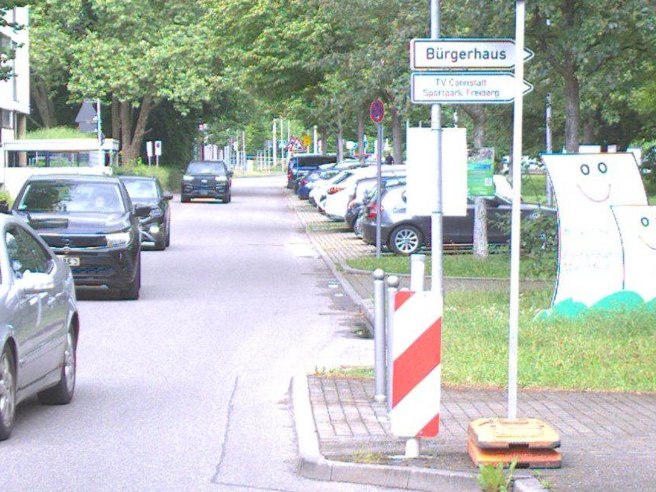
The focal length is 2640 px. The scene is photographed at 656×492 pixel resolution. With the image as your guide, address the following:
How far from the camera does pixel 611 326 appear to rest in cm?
2489

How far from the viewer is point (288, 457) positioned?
14.8 metres

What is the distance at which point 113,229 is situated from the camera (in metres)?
34.0

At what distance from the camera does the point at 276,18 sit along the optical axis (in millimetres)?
69100

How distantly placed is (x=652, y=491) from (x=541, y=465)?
2.89ft

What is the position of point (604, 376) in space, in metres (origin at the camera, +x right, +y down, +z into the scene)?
(2.16, 1.02, 20.72)

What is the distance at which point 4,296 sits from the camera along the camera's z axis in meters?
16.4

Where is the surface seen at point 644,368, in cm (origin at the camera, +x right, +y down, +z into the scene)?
(256, 99, 2144)

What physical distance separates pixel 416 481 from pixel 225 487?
1.01m

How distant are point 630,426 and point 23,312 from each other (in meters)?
3.98

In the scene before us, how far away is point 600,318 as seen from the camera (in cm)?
2687

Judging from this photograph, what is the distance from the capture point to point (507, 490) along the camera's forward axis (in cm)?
1269

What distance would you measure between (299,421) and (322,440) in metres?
1.53

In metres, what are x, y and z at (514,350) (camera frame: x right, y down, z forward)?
(1.58, 0.88, 22.25)

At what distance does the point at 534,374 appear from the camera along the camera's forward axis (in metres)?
20.5

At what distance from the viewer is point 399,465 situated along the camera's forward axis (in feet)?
43.9
